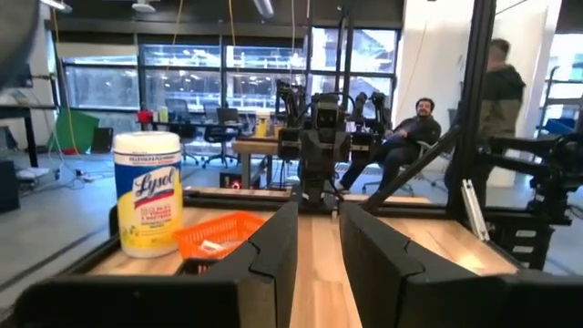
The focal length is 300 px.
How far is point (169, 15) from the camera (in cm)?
451.1
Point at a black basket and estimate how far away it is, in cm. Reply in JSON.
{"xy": [193, 265], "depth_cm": 41.9}
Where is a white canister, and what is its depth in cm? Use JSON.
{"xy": [147, 150], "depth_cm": 49.0}
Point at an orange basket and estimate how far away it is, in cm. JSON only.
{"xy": [231, 228], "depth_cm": 59.0}
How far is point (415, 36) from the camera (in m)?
4.126
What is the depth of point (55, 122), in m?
4.321
